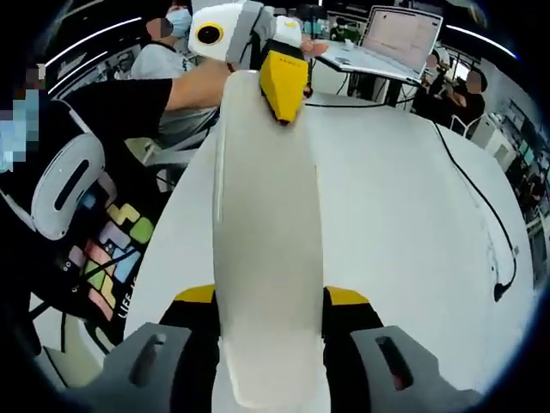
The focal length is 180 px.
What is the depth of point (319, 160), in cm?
26.3
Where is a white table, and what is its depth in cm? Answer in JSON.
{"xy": [404, 199], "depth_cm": 21.4}
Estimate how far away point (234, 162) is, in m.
0.087
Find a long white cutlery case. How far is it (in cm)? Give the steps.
Pixel: (266, 223)
Endpoints: (213, 240), (322, 238)
Apparent size = sqrt((322 - 213)**2 + (240 - 238)**2) = 109 px
Physical size ~ 5.6 cm
Distance from the camera = focal length * physical size / apparent size = 180 * 5.6 / 109 = 9.2 cm
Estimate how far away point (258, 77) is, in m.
0.102
